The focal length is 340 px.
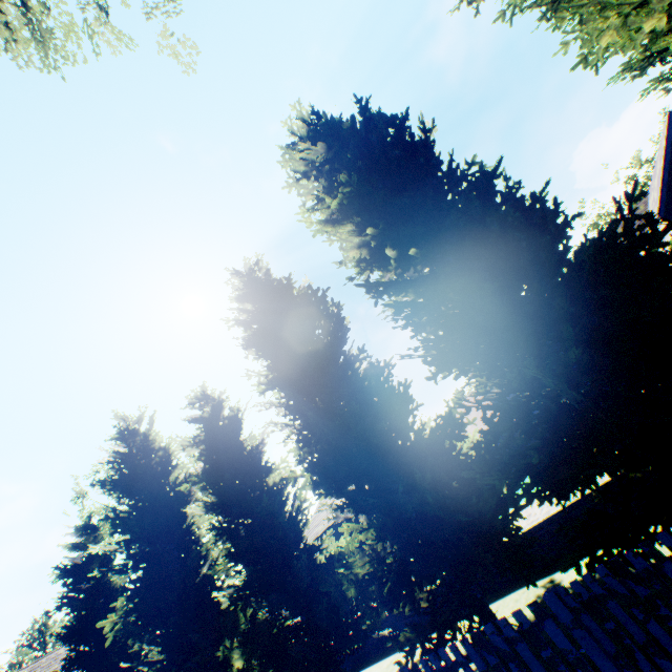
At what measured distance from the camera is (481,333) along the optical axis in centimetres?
540

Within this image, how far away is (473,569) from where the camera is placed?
6164 millimetres

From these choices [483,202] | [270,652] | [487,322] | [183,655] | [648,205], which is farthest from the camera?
[648,205]

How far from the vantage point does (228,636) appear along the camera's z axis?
1098 cm

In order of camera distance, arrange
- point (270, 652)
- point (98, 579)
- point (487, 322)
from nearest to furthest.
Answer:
point (487, 322), point (270, 652), point (98, 579)

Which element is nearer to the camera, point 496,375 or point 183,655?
point 496,375

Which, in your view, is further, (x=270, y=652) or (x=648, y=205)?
(x=648, y=205)

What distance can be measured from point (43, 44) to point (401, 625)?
18.2 meters

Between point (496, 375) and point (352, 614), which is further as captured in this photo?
point (352, 614)

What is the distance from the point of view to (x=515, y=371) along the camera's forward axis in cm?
429

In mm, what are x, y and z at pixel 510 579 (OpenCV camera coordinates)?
(4654, 6471, 8945)

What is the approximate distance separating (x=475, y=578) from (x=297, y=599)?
16.8 feet

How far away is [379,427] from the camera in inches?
309

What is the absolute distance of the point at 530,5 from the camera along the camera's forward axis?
26.0ft

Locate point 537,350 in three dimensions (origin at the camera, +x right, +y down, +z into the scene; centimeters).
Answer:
(346, 24, 579)

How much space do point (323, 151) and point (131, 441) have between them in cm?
1422

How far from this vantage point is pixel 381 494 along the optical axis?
8312 millimetres

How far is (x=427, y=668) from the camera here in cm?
505

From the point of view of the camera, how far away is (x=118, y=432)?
15.7 meters

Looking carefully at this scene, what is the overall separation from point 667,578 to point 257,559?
9578 mm

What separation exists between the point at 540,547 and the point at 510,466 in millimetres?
5019

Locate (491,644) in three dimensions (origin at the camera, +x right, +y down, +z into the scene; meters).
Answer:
(2.12, 4.19, 4.57)

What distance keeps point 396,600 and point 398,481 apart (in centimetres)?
239
